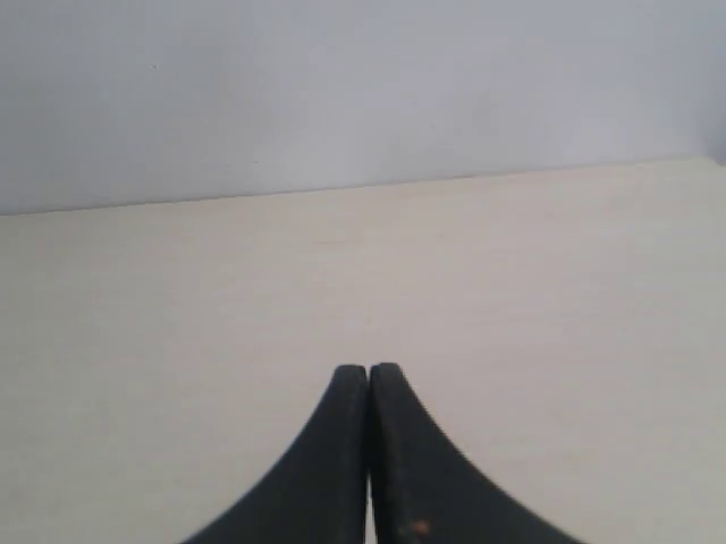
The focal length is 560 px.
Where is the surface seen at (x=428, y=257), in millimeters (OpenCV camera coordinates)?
(64, 7, 533)

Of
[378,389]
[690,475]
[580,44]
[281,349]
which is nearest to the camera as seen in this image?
[378,389]

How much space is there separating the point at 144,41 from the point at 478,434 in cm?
49.6

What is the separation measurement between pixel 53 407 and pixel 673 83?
0.69 meters

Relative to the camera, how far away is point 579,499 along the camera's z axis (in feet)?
1.02

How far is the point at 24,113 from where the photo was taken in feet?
2.01

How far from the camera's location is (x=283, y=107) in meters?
0.62

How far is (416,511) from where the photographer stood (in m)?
0.07

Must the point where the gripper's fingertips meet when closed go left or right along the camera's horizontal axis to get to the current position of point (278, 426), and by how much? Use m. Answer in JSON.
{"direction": "left", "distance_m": 0.056}

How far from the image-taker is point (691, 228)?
54.6 centimetres

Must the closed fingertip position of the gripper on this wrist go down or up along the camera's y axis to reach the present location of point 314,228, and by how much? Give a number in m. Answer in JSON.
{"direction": "up", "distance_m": 0.057}

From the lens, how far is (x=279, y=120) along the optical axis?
25.01 inches

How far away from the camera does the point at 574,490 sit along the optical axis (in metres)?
0.32

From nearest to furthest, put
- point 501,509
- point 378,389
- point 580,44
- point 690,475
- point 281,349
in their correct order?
point 501,509 → point 378,389 → point 690,475 → point 281,349 → point 580,44

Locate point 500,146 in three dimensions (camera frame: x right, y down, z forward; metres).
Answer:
(0.168, -0.124, 0.675)

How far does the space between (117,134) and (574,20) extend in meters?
0.51

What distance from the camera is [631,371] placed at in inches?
15.33

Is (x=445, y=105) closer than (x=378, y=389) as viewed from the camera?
No

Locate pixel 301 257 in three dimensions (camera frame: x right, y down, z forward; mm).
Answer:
(-59, 8, 550)

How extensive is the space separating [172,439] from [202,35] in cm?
40.3

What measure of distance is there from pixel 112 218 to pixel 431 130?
386mm

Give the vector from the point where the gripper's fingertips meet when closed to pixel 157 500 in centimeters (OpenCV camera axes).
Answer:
(-12.1, 11.3, 21.0)

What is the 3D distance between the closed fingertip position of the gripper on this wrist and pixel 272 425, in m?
0.27

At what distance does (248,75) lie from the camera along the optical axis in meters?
0.60

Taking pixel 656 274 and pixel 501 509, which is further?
pixel 656 274

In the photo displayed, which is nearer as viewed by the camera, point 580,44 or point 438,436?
point 438,436

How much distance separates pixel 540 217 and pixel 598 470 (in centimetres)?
31.2
